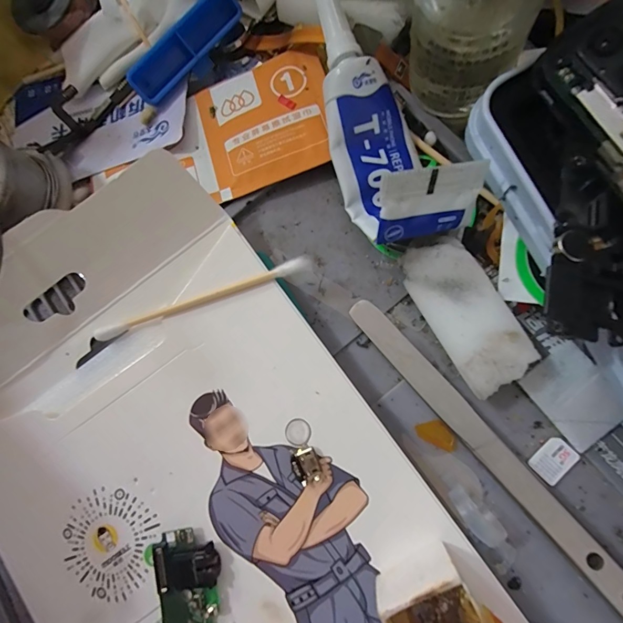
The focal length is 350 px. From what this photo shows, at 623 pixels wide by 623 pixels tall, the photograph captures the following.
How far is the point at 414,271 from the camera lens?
0.349 ft

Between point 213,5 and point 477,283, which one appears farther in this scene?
point 213,5

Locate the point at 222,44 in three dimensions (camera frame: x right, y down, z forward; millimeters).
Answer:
(-35, -106, 140)

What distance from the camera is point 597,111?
82 mm

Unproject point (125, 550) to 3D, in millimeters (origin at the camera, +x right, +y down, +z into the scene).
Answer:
(-54, 70, 103)

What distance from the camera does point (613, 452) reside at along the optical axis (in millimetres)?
103

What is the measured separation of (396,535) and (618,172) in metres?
0.106

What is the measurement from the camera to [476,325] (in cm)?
10.1

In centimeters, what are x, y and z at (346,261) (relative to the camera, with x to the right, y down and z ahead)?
(1.2, -1.7, 12.2)

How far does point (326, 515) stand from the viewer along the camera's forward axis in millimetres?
99

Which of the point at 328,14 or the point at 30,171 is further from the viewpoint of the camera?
the point at 30,171

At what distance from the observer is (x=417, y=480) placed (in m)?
0.098

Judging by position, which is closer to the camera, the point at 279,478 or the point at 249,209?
the point at 279,478

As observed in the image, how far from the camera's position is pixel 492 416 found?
0.109m

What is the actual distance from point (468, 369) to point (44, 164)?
17.7 cm

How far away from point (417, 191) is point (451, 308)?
1.37 inches

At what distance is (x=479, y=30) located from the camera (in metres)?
0.088

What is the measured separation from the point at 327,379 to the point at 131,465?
6.5cm

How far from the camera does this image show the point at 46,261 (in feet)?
0.356

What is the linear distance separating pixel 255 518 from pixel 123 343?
0.068 meters

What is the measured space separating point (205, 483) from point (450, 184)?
0.359ft
